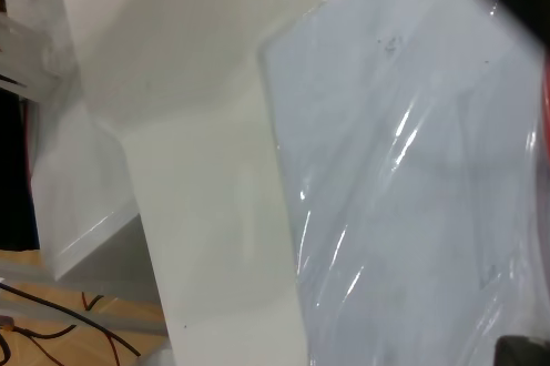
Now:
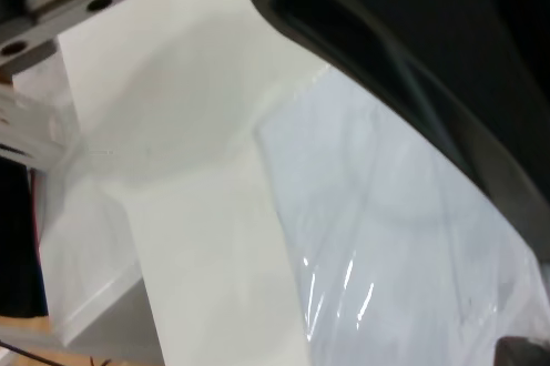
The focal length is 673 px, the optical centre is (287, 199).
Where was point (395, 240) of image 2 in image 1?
[408, 187]
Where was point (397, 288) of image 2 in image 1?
[408, 239]
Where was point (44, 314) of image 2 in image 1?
[36, 248]
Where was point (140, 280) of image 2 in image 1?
[136, 217]
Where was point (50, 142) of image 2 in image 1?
[43, 72]
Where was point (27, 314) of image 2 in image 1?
[18, 247]
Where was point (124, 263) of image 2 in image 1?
[118, 200]
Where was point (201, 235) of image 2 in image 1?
[201, 174]
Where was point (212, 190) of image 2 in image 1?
[214, 127]
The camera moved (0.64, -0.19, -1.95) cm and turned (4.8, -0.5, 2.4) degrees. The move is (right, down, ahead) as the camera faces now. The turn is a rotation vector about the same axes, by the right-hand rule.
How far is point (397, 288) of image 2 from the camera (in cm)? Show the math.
Match in image 1: (408, 239)
Lens distortion: small
Corrected for the turn = (408, 239) rotated by (-4.8, 0.5, -2.4) degrees = (418, 291)
Parallax in x = 418 - 397 = 21 px
Pixels from centre = 418 - 287 = 131 px
Depth = (focal length * move right - pixels from centre * move ahead) / parallax = (673 * 0.64 - 131 * (-1.95)) / 21 = (430.72 - (-255.45)) / 21 = 686.17 / 21 = 32.7 cm
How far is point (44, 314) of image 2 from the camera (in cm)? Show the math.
Match in image 1: (36, 248)
Lens distortion: small
Corrected for the turn = (36, 248) rotated by (-4.8, 0.5, -2.4) degrees = (44, 315)
Parallax in y = 315 - 314 = 1 px, too small to triangulate
Depth: about 107.6 cm
